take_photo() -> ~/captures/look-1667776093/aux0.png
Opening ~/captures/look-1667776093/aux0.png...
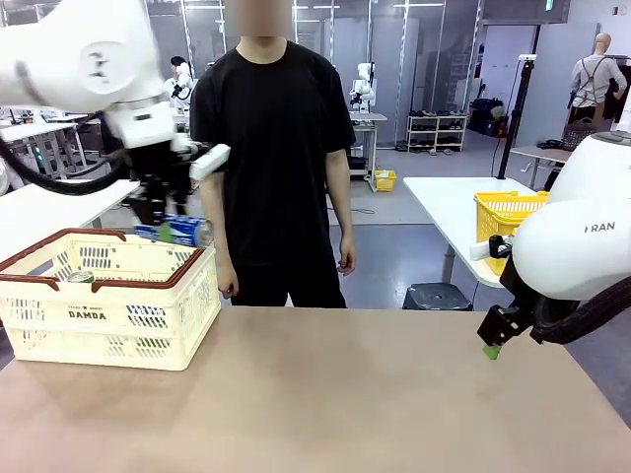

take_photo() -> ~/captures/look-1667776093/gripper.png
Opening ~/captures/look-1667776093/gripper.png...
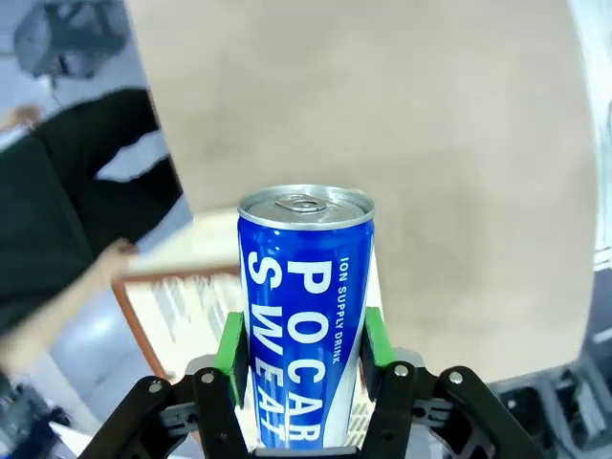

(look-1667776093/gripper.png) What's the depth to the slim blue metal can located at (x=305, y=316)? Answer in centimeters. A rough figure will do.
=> 11 cm
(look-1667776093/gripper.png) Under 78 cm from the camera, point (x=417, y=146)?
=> yes
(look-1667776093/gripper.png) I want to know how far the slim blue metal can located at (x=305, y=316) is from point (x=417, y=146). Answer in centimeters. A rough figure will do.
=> 35 cm
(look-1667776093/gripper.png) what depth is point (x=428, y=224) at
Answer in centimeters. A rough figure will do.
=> 44 cm
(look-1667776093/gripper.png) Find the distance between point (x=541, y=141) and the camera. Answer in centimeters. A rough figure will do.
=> 36 cm
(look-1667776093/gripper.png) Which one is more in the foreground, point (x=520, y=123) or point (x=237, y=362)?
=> point (x=237, y=362)
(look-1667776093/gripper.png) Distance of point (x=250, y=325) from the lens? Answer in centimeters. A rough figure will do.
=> 13 cm
